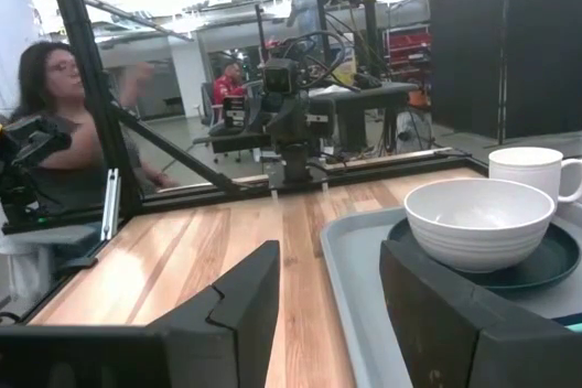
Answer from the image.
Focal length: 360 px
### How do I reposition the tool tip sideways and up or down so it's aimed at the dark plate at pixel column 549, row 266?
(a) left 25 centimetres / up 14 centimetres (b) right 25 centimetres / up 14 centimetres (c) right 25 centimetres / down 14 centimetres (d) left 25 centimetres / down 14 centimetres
c

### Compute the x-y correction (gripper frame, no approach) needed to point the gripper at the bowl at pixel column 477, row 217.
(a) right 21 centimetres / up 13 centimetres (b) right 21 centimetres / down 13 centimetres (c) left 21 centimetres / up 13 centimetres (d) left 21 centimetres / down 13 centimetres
b

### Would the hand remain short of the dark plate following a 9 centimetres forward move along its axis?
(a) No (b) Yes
b

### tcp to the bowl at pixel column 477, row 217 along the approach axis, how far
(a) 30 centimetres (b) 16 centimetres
a

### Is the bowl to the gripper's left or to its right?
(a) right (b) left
a

